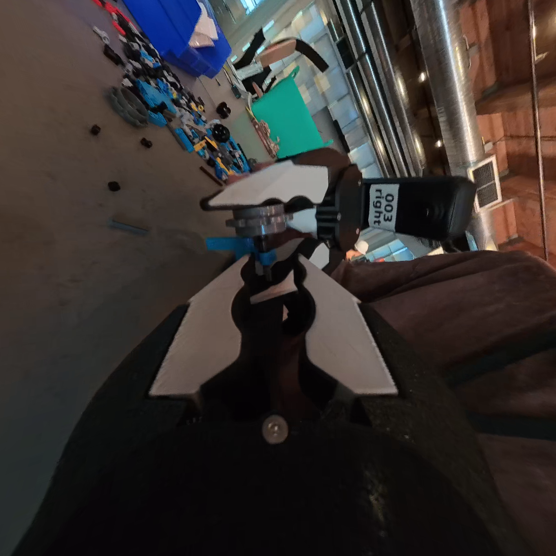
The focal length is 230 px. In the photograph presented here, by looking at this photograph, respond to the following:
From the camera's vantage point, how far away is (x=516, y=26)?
8.286 feet

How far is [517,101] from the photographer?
259.9 centimetres

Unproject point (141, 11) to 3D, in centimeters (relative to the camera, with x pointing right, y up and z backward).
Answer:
(-22.2, 43.2, -37.8)

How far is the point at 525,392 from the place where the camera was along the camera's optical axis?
0.717ft

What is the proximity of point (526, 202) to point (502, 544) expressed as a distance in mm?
4936

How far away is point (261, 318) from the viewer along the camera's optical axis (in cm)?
25.9

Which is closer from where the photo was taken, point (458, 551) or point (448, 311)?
point (458, 551)

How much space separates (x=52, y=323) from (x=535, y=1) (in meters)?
4.287

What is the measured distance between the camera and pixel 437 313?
1.011 feet

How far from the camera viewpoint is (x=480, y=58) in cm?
297.6

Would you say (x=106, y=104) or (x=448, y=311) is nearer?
(x=106, y=104)

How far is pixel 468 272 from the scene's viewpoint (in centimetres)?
34.5

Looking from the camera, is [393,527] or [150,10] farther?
[150,10]

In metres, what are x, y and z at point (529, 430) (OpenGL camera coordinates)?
(0.216, -0.131, -0.200)

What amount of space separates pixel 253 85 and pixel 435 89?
7.783 ft

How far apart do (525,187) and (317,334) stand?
15.664 feet

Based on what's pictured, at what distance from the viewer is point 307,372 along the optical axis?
0.074 m

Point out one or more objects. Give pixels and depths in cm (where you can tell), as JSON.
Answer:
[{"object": "blue connector", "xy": [266, 259], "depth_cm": 14.6}, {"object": "grey track ring", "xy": [126, 105]}, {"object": "gear", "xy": [259, 221], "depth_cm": 12.3}]
